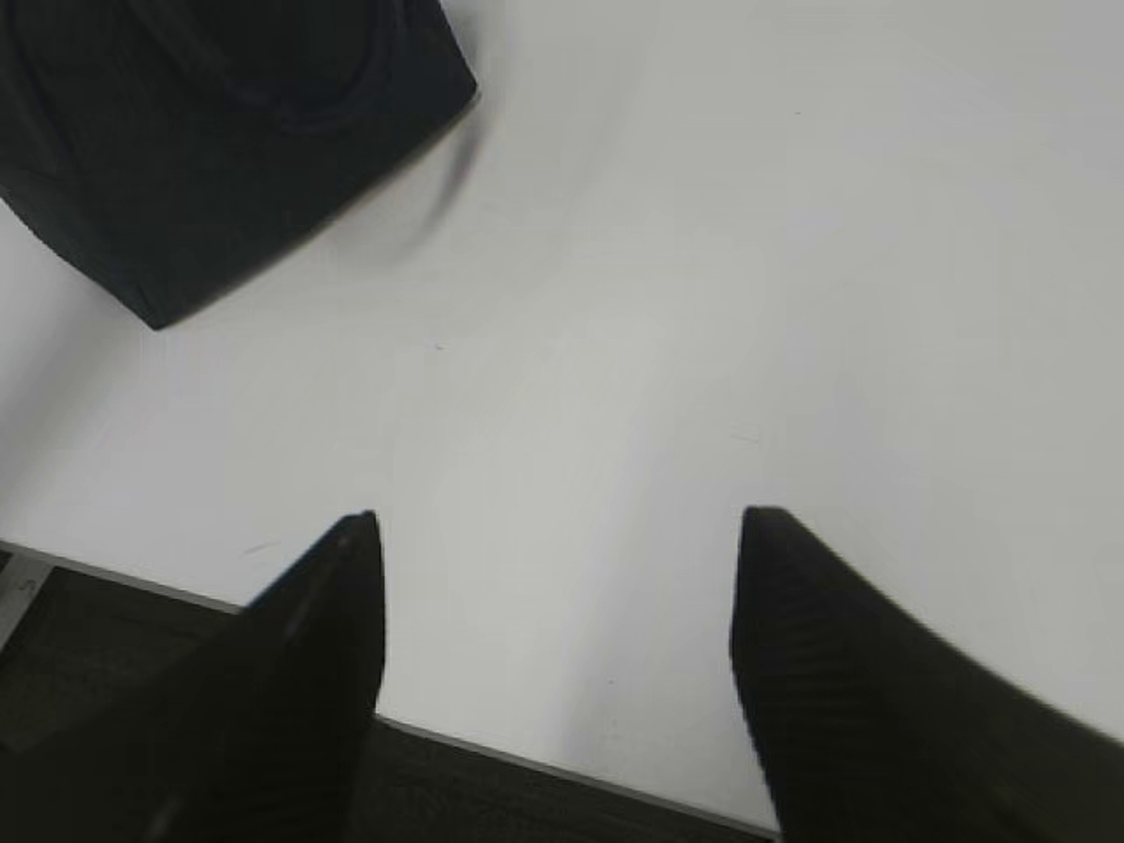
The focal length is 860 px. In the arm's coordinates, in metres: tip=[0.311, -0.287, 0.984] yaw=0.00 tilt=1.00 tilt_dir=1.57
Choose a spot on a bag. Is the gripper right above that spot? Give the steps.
Bag: pixel (181, 136)
Going straight down, the gripper lands at: (551, 798)
Error right in the image ≈ -0.152 m
Error up in the image ≈ 0.247 m
Image right, in the arm's axes = (cos(yaw), sin(yaw)) = (cos(0.00), sin(0.00)) = (1.000, 0.000)
Image up, in the arm's axes = (-sin(yaw), cos(yaw)) = (0.000, 1.000)
Move = error right * image right + error up * image up = -0.152 * (1.000, 0.000) + 0.247 * (0.000, 1.000) = (-0.152, 0.247) m
Target = tip + move = (0.311, -0.287) + (-0.152, 0.247) = (0.159, -0.040) m
Length of the move = sqrt((-0.152)^2 + 0.247^2) = 0.290 m
Lined up (within 0.02 m)? 0.290 >= 0.02, so no
